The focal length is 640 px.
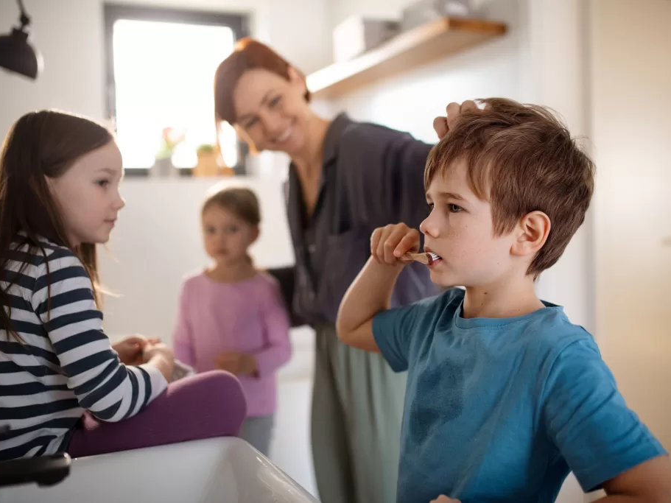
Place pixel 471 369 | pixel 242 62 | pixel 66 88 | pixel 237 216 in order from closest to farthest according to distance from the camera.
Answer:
pixel 471 369
pixel 242 62
pixel 237 216
pixel 66 88

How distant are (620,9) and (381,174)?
0.99 metres

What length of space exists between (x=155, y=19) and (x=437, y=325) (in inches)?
78.2

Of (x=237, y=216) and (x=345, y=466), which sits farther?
(x=237, y=216)

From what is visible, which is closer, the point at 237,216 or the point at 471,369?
the point at 471,369

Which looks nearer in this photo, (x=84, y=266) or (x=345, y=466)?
(x=84, y=266)

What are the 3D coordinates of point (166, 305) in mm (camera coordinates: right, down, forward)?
(-620, 200, 2332)

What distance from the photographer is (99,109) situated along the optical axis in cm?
213

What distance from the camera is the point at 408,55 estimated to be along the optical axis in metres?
2.02

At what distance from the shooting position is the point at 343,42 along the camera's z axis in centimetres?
224

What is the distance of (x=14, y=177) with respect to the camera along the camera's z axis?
76 centimetres

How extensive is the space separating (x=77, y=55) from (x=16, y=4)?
0.28 metres

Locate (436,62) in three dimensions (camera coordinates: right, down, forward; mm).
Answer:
(329, -615, 2088)

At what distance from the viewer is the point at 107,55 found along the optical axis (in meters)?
2.15

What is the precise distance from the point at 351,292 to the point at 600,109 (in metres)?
1.10

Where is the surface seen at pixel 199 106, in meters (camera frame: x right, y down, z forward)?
(-0.51, -0.54, 2.38)

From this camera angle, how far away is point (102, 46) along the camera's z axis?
6.95 feet

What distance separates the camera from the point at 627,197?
1.73 meters

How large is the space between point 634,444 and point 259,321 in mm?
1070

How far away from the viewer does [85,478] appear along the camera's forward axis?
2.25 ft

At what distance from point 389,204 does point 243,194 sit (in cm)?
63

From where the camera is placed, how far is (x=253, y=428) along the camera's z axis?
1.50 meters

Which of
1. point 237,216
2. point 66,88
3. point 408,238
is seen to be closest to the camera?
point 408,238
